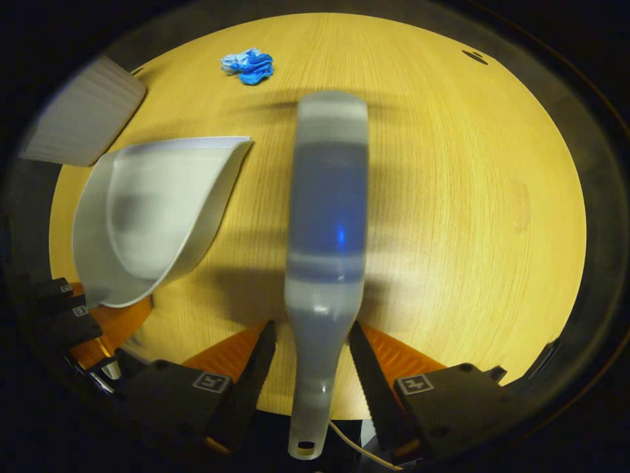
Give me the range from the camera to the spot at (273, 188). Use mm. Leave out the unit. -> 137
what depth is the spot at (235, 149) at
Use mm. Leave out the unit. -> 118
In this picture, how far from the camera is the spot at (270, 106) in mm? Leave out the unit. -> 137
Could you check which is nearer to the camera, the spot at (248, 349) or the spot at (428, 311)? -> spot at (248, 349)
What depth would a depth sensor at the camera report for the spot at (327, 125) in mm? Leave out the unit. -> 79
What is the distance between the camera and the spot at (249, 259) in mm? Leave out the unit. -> 138
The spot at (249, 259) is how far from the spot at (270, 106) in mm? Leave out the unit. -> 139
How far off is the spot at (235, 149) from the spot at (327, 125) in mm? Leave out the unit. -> 69
